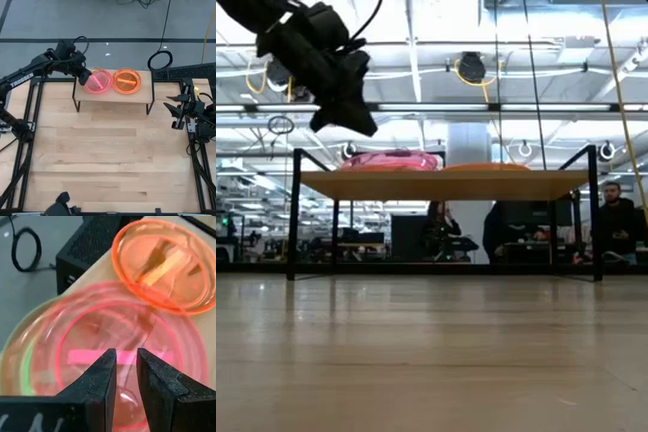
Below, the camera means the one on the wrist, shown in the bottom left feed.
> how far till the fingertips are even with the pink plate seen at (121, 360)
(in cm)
7.1 centimeters
